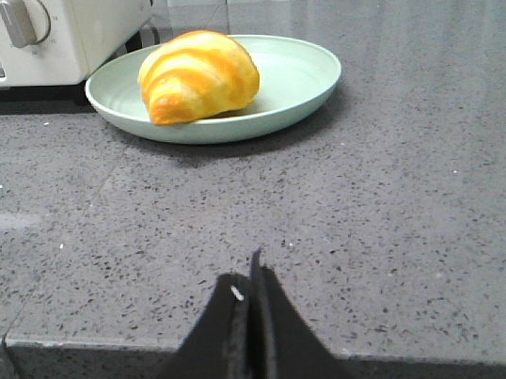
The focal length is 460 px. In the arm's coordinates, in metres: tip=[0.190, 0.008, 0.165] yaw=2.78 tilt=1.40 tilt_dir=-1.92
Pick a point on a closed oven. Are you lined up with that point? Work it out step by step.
Closed oven: pixel (54, 23)
Going straight down, the gripper lands: below the picture
Error right in the picture: about -0.134 m
Error up in the picture: about 0.264 m
Picture right, in the arm's axes = (cos(yaw), sin(yaw)) = (cos(2.78), sin(2.78)) = (-0.935, 0.354)
Picture up, in the arm's axes = (-sin(yaw), cos(yaw)) = (-0.354, -0.935)
Move = error right * picture right + error up * picture up = -0.134 * (-0.935, 0.354) + 0.264 * (-0.354, -0.935) = (0.032, -0.294) m
New position = tip + move = (0.190, 0.008) + (0.032, -0.294) = (0.222, -0.286) m
Length of the move = sqrt(0.032^2 + (-0.294)^2) = 0.296 m
Lined up (within 0.02 m)? 0.296 >= 0.02, so no
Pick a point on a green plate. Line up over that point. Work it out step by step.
Green plate: pixel (303, 80)
Going straight down, the gripper lands: below the picture
Error right in the picture: about 0.046 m
Error up in the picture: about 0.290 m
Picture right, in the arm's axes = (cos(yaw), sin(yaw)) = (cos(2.78), sin(2.78)) = (-0.935, 0.354)
Picture up, in the arm's axes = (-sin(yaw), cos(yaw)) = (-0.354, -0.935)
Move = error right * picture right + error up * picture up = 0.046 * (-0.935, 0.354) + 0.290 * (-0.354, -0.935) = (-0.146, -0.255) m
New position = tip + move = (0.190, 0.008) + (-0.146, -0.255) = (0.044, -0.247) m
Length of the move = sqrt((-0.146)^2 + (-0.255)^2) = 0.294 m
Lined up before the move (within 0.02 m)? 0.294 >= 0.02, so no
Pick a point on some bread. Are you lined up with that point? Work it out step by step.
Bread: pixel (197, 75)
Going straight down, the gripper lands: below the picture
Error right in the picture: about -0.028 m
Error up in the picture: about 0.192 m
Picture right, in the arm's axes = (cos(yaw), sin(yaw)) = (cos(2.78), sin(2.78)) = (-0.935, 0.354)
Picture up, in the arm's axes = (-sin(yaw), cos(yaw)) = (-0.354, -0.935)
Move = error right * picture right + error up * picture up = -0.028 * (-0.935, 0.354) + 0.192 * (-0.354, -0.935) = (-0.042, -0.189) m
New position = tip + move = (0.190, 0.008) + (-0.042, -0.189) = (0.148, -0.181) m
Length of the move = sqrt((-0.042)^2 + (-0.189)^2) = 0.194 m
Lined up (within 0.02 m)? 0.194 >= 0.02, so no
